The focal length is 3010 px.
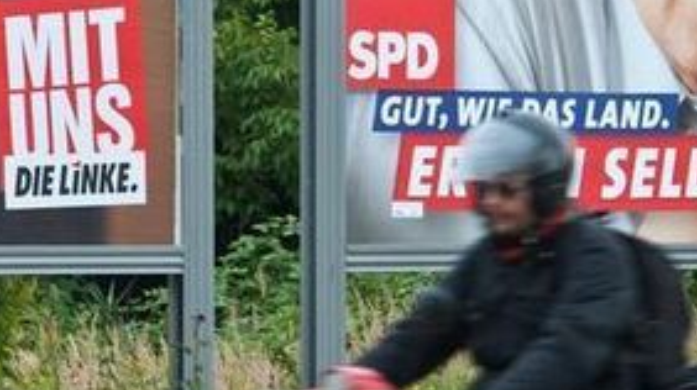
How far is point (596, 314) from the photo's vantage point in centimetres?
714

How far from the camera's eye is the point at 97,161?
16857 mm

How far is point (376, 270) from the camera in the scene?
1756 centimetres

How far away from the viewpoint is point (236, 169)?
140 ft

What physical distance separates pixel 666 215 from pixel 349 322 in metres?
3.16

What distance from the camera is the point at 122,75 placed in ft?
55.3

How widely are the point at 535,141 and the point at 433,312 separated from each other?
0.51 m

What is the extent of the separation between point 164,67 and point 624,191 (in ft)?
9.75

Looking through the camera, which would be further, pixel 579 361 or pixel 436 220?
pixel 436 220

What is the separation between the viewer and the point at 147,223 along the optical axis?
17.0 meters

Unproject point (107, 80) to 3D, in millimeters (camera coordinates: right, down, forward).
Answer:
(-1350, -644, 16835)

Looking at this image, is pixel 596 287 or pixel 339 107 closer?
pixel 596 287

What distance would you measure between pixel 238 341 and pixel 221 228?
76.9ft

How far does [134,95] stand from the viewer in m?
16.9

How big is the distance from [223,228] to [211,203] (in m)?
26.9

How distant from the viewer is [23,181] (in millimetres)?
16698

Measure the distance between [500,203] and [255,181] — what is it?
36.0 metres

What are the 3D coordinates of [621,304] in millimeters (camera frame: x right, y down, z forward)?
(648, 261, 7208)

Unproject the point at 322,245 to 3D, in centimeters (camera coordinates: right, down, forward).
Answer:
(-15, 29, 1734)

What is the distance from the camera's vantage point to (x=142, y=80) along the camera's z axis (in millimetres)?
16922

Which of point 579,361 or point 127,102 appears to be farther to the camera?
point 127,102
